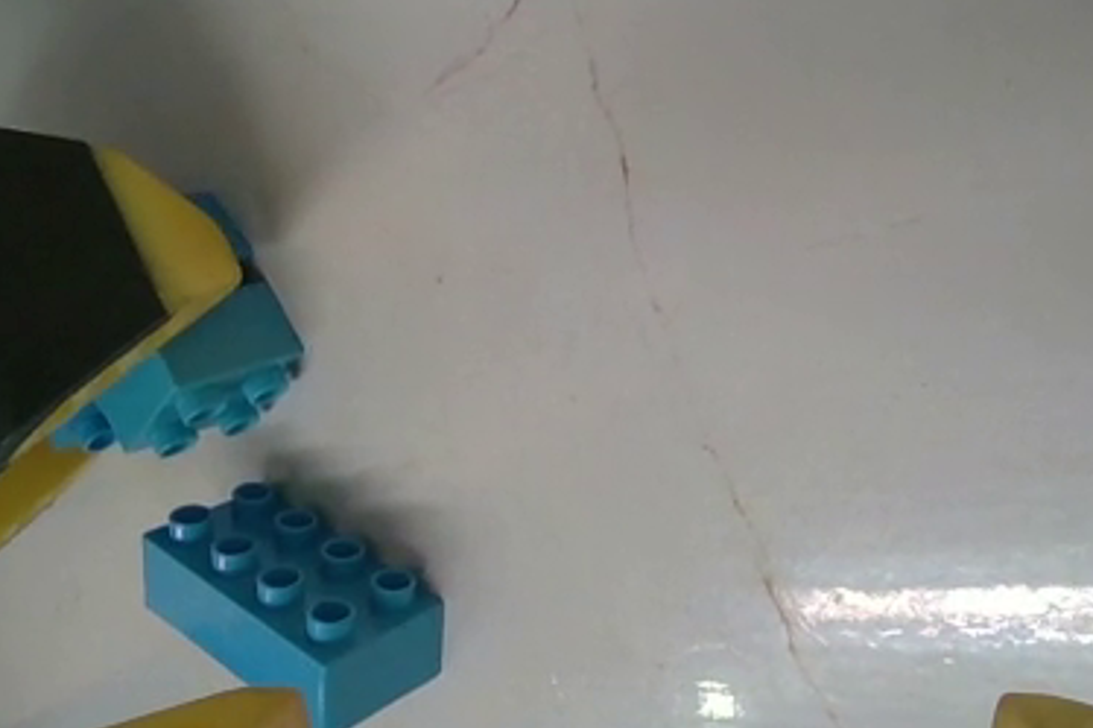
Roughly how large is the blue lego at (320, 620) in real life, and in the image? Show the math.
Actual size ≈ 6.6 cm
Endpoints: (176, 509), (410, 689)
Size in the image = √((410 − 176)² + (689 − 509)²) = 295 px
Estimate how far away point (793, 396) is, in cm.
17.6
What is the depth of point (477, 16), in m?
0.198
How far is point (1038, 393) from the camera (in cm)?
15.2
